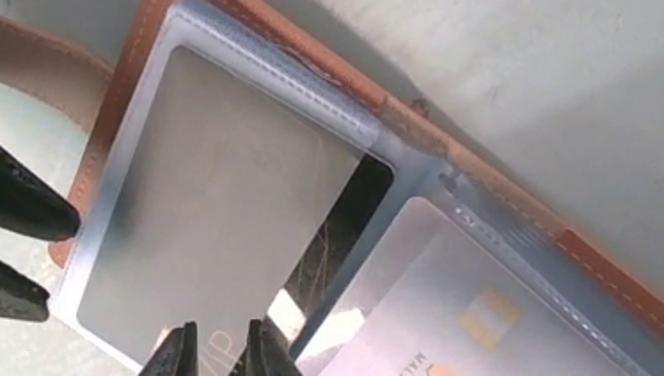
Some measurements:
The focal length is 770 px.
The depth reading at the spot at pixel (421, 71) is 0.159 m.
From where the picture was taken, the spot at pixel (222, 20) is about 0.160 m away.
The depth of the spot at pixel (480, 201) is 0.153 m.
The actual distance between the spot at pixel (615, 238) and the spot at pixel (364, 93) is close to 0.056 m.
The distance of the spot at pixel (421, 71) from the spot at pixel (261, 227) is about 0.047 m.
